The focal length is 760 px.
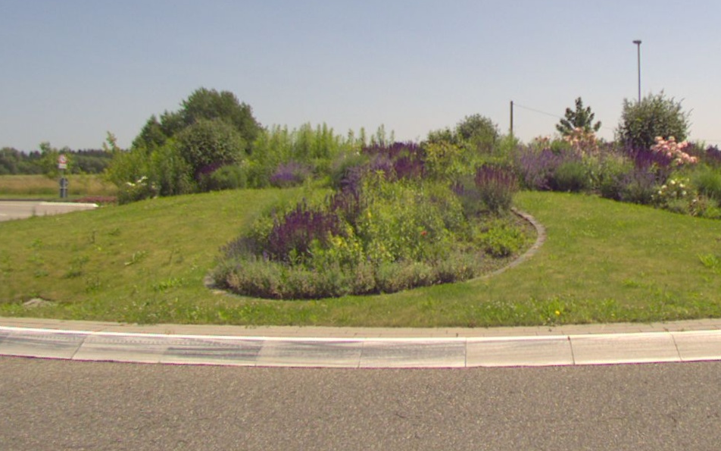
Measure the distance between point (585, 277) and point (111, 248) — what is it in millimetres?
7006

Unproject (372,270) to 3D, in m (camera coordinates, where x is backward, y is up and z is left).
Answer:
(-7.61, -0.43, -0.13)

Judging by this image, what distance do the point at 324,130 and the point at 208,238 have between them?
29.2 feet

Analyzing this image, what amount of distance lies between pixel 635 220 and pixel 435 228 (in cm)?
318

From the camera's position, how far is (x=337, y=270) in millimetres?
7586

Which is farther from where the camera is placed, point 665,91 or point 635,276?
point 665,91

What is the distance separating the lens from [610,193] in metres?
12.2

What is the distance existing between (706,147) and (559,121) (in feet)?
84.4

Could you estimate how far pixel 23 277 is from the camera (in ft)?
34.5

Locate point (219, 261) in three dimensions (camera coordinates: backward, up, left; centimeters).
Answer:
(-977, -43, 172)

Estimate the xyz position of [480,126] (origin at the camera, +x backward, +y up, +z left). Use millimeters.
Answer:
(-22695, 2902, -3683)

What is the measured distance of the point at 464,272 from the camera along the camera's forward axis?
312 inches

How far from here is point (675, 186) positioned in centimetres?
1130

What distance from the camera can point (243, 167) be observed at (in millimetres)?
19314

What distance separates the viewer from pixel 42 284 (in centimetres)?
1025

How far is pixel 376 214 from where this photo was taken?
896 cm

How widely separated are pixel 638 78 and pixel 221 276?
35156mm

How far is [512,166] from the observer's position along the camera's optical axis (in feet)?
43.4

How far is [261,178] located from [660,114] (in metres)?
9.44

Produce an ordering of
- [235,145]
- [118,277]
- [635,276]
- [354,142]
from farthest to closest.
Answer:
[354,142]
[235,145]
[118,277]
[635,276]

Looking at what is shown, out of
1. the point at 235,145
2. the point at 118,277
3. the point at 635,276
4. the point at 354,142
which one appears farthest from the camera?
the point at 354,142

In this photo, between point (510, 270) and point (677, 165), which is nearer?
point (510, 270)
